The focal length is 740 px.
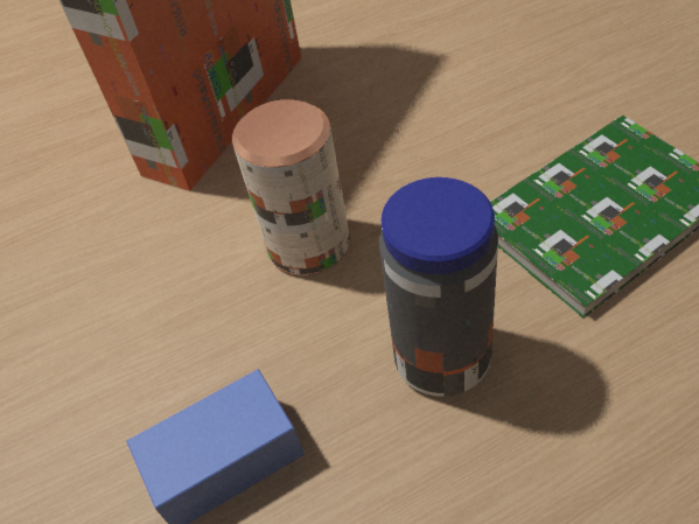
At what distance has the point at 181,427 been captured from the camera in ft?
1.521

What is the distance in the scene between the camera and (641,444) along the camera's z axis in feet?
1.505

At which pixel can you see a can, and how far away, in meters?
(293, 184), 0.499 meters

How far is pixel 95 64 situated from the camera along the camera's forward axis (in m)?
0.575

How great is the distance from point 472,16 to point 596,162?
0.258 meters

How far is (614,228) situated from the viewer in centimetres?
55.2

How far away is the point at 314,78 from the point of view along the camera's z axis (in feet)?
2.403

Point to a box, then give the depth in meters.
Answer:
(215,449), 0.451 meters

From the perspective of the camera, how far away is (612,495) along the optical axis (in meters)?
0.441

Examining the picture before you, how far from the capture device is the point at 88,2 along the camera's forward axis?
0.525m

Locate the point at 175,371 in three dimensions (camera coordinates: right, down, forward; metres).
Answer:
(-0.122, 0.077, 0.537)

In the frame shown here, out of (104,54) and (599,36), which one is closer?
(104,54)

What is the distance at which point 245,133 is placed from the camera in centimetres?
50.3

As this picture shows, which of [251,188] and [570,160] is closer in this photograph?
[251,188]

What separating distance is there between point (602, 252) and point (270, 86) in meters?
0.355

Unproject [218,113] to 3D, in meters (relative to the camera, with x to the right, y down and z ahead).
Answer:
(-0.112, -0.128, 0.655)

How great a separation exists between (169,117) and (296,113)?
0.137 metres

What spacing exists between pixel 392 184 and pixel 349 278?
0.103 meters

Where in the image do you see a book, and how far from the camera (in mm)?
[606, 212], 562 mm

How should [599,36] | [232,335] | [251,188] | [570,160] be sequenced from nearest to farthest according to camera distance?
[251,188] → [232,335] → [570,160] → [599,36]

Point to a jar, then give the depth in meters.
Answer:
(440, 283), 0.397 meters
